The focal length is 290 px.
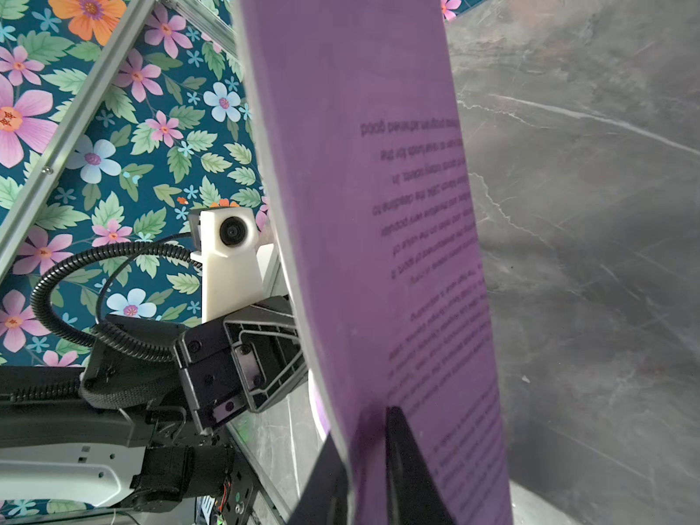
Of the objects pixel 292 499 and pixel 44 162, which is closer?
pixel 292 499

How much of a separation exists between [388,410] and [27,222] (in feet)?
2.403

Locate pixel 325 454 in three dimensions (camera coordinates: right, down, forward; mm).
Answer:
(-6, 44, 73)

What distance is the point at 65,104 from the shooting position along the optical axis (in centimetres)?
56.4

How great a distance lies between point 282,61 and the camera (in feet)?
0.211

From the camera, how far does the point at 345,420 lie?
7.5 cm

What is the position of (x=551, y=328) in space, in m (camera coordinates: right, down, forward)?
(0.163, 0.050, 0.234)

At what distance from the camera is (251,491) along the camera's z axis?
42.4 centimetres

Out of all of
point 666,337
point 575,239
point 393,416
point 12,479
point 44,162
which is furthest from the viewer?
point 44,162

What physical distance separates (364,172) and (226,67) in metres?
0.842

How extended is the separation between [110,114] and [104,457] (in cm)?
60.3

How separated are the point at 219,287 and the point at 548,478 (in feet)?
0.883

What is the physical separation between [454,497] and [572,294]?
0.190m

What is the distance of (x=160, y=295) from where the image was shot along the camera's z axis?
2.331 feet

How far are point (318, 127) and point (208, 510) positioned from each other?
586 millimetres

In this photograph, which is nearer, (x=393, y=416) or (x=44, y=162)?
(x=393, y=416)

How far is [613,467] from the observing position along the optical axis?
0.186 m

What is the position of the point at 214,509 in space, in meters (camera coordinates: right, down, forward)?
(-0.204, 0.348, 0.459)

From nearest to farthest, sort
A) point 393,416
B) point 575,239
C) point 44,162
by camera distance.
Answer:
1. point 393,416
2. point 575,239
3. point 44,162

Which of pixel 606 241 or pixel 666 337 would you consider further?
pixel 606 241

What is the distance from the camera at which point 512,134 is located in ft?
1.044

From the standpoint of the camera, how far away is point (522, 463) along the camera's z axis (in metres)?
0.220

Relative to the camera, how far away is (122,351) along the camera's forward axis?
22.7 cm
